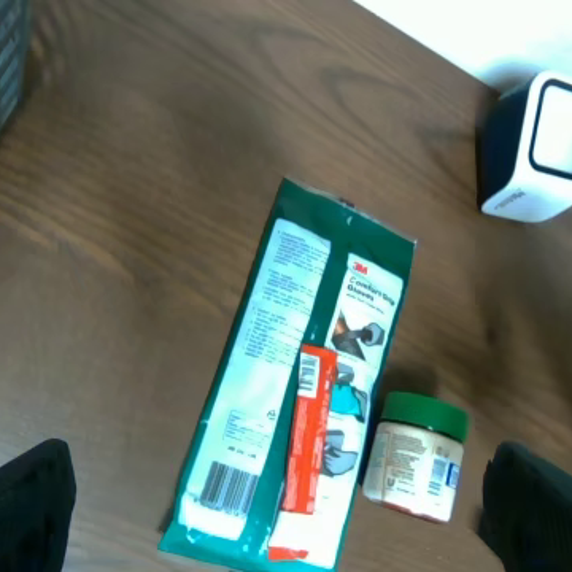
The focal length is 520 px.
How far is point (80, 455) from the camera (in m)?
0.350
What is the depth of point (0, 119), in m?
0.336
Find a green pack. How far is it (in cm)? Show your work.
Location: (329, 270)
Edges: (220, 363), (370, 411)
Size in the image = √((370 − 220)² + (411 − 363)²) = 157 px
Actual size ≈ 12.9 cm
Depth = focal length × actual size ÷ size in the image = 520 × 12.9 ÷ 157 = 42.7 cm
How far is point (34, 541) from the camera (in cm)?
8.3
